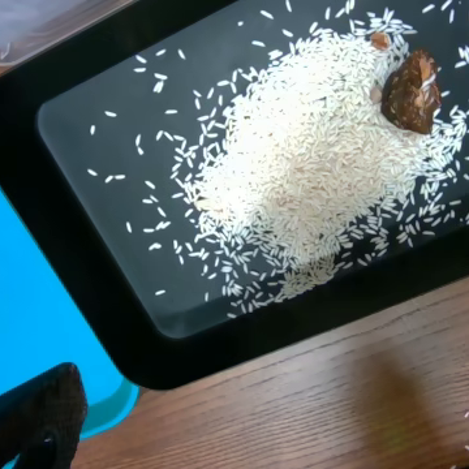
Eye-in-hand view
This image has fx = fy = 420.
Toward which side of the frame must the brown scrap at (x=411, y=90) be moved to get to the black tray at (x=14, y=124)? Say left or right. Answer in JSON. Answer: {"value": "left"}
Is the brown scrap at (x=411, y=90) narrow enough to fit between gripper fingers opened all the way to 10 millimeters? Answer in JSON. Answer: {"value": false}
